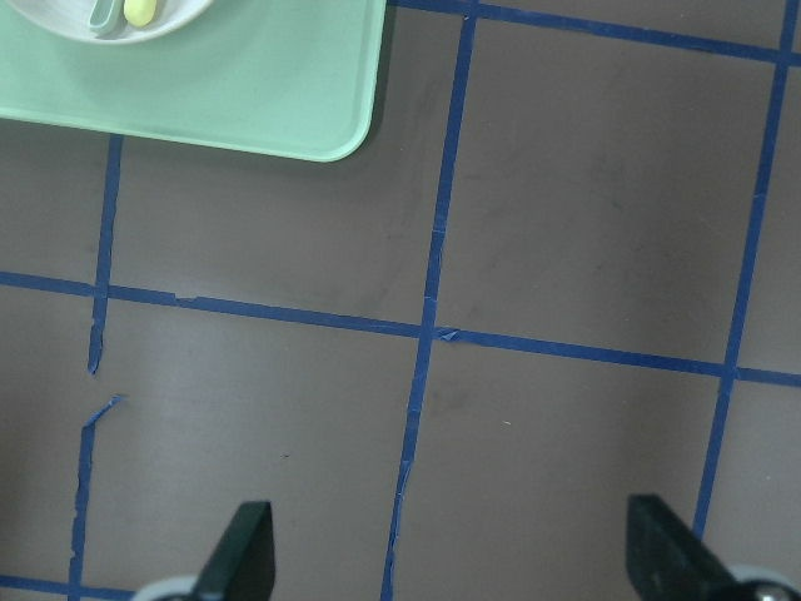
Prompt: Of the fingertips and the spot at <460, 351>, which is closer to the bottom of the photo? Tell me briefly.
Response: The fingertips are closer to the bottom edge than the spot at <460, 351>.

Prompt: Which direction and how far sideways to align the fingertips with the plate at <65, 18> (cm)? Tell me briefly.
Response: 25.6 cm left, more or less.

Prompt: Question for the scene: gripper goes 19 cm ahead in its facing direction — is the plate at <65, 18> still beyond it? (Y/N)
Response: Y

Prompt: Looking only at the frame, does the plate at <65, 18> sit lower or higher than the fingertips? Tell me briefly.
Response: The plate at <65, 18> is higher in the frame.

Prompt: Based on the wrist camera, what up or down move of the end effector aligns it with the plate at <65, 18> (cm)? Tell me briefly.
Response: You need 23.3 cm up.

